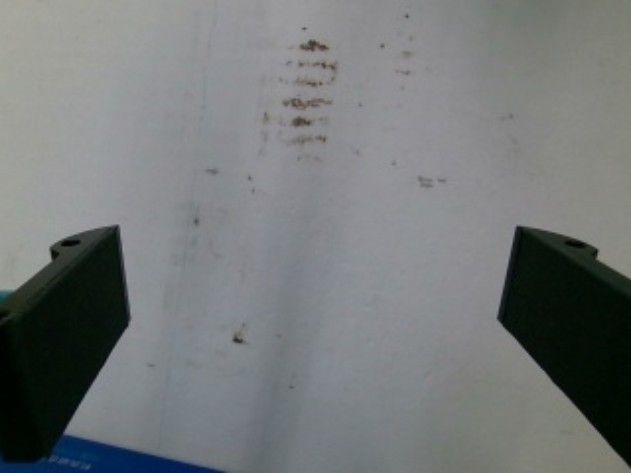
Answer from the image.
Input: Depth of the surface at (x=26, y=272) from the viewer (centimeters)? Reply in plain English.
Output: The estimated depth of the surface at (x=26, y=272) from the camera is 25.1 cm.
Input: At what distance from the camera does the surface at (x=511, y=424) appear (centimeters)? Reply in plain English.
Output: The camera is separated from the surface at (x=511, y=424) by 25.6 cm.
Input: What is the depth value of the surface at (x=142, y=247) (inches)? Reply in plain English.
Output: Along the camera's viewing axis, the surface at (x=142, y=247) is 9.9 in out.
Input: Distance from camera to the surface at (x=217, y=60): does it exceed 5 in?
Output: yep
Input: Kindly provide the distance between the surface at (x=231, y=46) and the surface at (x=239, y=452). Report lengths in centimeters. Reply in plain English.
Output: The surface at (x=231, y=46) and the surface at (x=239, y=452) are 24.4 cm apart.
